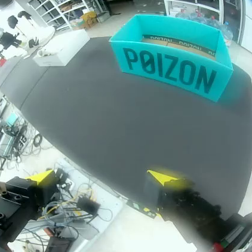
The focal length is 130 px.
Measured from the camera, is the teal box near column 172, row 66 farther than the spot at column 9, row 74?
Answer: no
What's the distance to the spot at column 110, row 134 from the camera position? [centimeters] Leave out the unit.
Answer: 40.2
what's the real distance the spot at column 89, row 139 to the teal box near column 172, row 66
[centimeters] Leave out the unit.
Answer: 36.3
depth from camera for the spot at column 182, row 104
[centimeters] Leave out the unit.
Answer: 38.8
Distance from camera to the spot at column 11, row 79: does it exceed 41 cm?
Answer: yes
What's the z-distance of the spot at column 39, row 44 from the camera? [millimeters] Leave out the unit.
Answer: 500
